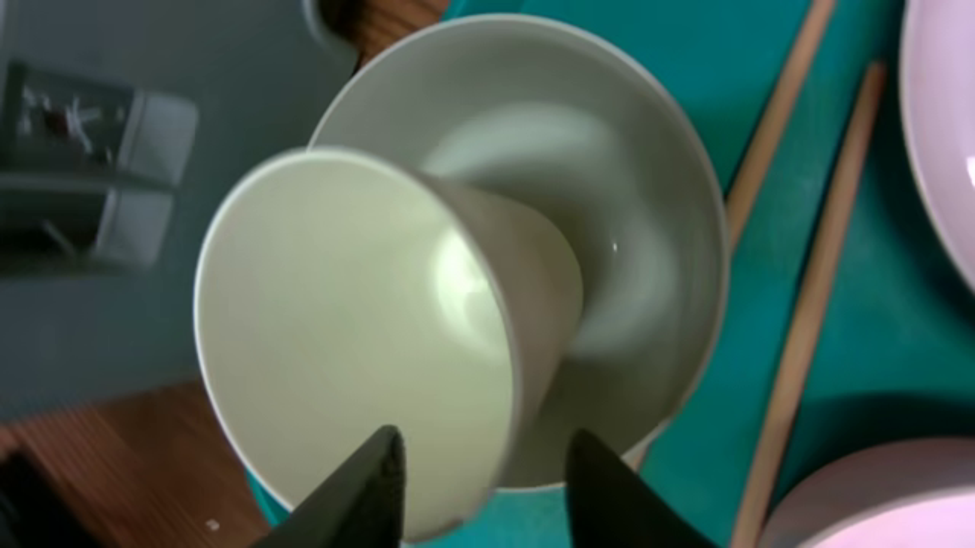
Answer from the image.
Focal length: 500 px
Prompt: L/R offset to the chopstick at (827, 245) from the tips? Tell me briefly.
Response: Looks like 3.6 inches to the right.

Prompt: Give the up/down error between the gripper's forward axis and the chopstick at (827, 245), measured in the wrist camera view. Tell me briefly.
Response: Go 0.9 inches up.

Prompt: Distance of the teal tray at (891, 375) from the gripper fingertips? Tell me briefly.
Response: I estimate 4.6 inches.

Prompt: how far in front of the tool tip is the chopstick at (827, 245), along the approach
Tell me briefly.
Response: 2.0 inches from the fingertips.

